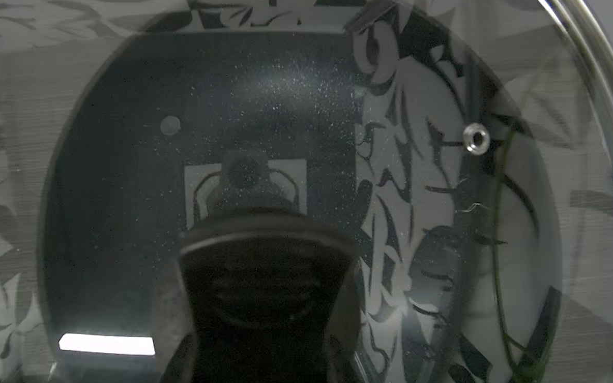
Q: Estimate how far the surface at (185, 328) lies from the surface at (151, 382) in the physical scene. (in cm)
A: Approx. 24.8 cm
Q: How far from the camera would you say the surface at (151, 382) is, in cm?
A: Approx. 29.1 cm
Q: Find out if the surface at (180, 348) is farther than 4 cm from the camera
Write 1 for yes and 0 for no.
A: 1
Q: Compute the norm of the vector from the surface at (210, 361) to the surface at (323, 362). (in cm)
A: Approx. 2.5 cm
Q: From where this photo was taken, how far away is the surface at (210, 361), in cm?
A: Approx. 8.0 cm
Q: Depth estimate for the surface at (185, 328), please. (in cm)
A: Approx. 9.2 cm
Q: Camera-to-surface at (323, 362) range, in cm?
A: Approx. 8.3 cm
